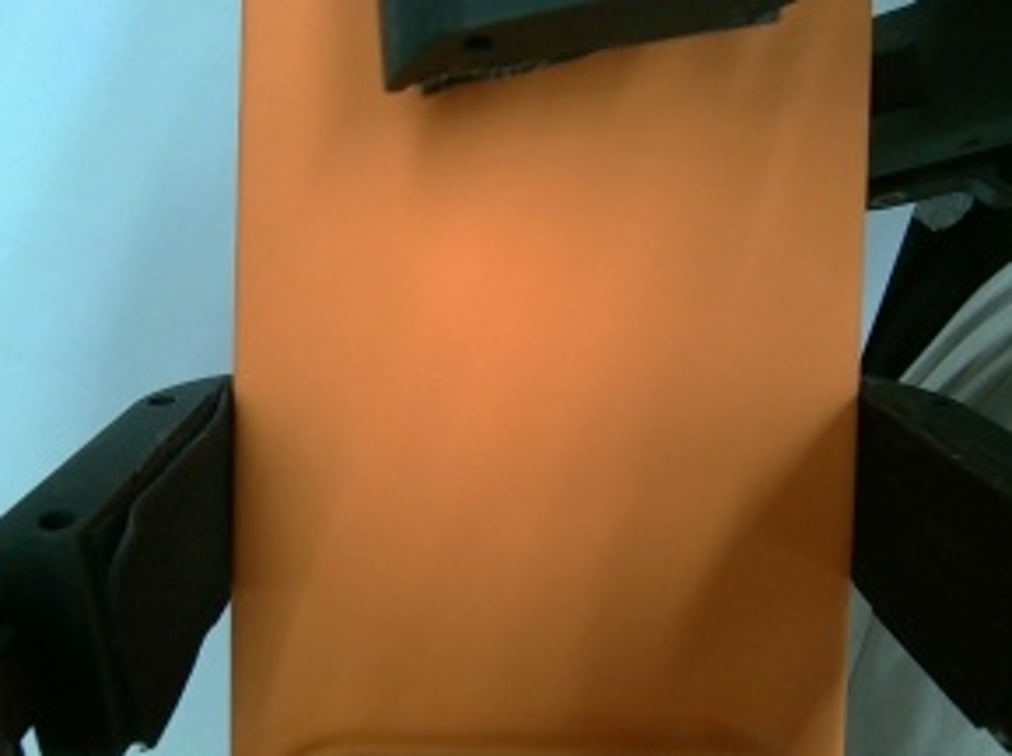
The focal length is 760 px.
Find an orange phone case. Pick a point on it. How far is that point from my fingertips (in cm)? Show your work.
Where the fingertips would meet: pixel (558, 433), depth ≈ 11.2 cm
Orange phone case: pixel (548, 250), depth ≈ 8.4 cm
Ahead = object depth − fingertip depth = 8.4 − 11.2 = -2.8 cm
Right of the fingertips ≈ -0.4 cm
Down from the fingertips ≈ -2.1 cm
Distance = √(ahead² + right² + down²) = √((-2.8)² + (-0.4)² + (-2.1)²) = 3.5 cm
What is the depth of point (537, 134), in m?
0.08
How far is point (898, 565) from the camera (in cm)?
8.0
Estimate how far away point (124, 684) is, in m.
0.07
